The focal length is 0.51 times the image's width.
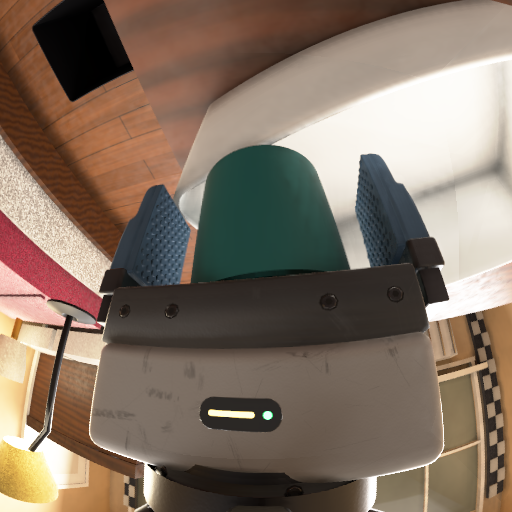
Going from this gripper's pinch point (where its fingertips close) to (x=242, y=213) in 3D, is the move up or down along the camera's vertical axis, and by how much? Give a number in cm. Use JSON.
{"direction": "down", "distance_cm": 1.7}

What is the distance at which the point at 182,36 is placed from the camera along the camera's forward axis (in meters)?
0.150

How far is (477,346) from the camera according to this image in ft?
6.619

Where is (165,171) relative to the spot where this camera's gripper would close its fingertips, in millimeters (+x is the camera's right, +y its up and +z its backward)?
(-454, 390, -1060)

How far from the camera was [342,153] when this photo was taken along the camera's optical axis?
242 mm

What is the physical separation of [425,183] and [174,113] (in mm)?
293

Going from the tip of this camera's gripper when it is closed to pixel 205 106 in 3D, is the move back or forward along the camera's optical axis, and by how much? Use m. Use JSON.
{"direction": "forward", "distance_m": 0.080}

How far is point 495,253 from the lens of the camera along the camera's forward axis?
0.619ft

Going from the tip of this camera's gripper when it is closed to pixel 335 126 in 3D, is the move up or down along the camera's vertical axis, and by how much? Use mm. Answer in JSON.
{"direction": "up", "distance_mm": 92}

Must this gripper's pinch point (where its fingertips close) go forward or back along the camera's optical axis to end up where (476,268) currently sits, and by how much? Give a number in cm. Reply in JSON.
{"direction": "forward", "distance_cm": 7.0}

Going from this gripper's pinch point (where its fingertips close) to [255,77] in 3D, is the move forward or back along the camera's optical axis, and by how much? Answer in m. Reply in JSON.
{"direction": "forward", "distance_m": 0.047}

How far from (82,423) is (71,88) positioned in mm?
1986

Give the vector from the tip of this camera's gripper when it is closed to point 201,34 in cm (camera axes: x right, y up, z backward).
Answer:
(-4.8, 14.6, -2.3)

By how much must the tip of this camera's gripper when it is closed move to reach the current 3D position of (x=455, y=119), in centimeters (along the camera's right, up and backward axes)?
(20.3, 11.1, -5.8)

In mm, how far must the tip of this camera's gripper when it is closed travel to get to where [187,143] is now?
160

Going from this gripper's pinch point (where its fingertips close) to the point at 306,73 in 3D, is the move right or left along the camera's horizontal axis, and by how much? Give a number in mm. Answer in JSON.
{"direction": "right", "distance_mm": 26}

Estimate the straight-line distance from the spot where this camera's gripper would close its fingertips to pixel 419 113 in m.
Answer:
0.200

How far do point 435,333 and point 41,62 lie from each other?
11.898 feet

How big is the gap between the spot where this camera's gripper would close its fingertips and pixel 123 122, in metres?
1.154

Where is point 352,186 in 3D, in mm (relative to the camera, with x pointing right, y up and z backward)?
(112, 80, -278)
